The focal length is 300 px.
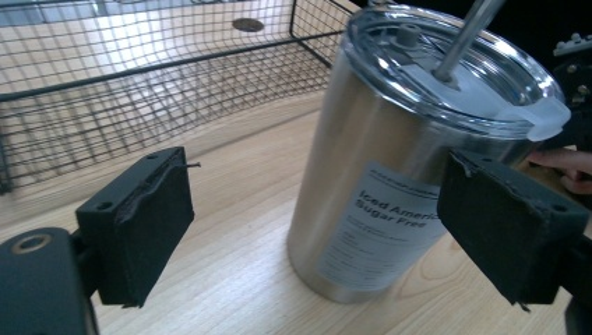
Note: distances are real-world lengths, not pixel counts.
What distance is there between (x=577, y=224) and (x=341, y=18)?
57.8 centimetres

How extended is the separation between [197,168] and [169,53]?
8.36 inches

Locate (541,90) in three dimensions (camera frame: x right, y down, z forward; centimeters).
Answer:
(9.7, -3.1, 12.0)

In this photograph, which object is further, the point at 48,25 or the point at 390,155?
the point at 48,25

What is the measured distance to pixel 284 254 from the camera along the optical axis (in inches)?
9.34

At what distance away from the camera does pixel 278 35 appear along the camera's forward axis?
1.583ft

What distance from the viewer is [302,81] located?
40.0 centimetres

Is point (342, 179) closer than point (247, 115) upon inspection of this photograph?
Yes

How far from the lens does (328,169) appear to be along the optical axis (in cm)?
14.4

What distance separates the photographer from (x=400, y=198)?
0.125 m

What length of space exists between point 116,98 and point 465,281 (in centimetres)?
38.3

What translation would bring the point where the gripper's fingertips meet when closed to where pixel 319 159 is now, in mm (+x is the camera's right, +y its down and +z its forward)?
(7, 1, 43)

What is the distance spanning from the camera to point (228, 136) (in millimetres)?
313

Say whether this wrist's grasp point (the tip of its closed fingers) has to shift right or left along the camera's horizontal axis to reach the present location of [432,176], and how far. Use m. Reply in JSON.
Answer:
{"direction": "right", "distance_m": 0.044}

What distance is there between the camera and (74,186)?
9.89 inches

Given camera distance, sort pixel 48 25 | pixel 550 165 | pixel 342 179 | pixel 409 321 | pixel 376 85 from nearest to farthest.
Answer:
pixel 376 85
pixel 342 179
pixel 409 321
pixel 550 165
pixel 48 25

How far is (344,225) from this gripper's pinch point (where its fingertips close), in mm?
60

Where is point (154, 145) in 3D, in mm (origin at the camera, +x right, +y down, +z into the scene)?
(-136, -21, 290)

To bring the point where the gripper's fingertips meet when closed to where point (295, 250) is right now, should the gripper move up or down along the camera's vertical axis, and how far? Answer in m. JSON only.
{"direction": "down", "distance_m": 0.063}

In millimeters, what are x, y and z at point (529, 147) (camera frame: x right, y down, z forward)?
(81, -7, 105)

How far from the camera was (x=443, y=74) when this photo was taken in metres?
0.121

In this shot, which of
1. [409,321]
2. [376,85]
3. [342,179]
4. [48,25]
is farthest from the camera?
[48,25]

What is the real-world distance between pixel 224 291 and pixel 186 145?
0.484 feet

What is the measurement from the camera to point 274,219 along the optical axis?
257 millimetres

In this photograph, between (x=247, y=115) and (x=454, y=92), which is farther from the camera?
(x=247, y=115)

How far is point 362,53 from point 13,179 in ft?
0.960

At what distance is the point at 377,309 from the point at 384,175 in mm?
144
